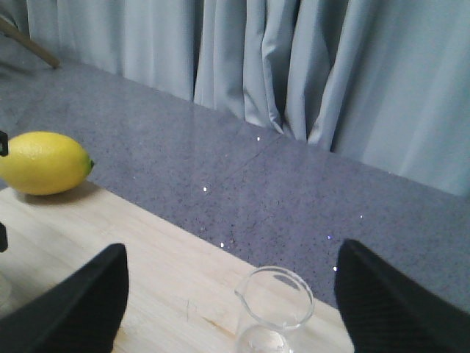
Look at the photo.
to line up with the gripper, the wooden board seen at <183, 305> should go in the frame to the right.
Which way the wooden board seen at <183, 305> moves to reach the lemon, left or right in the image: left.
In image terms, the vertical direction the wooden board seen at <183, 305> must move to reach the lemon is up.
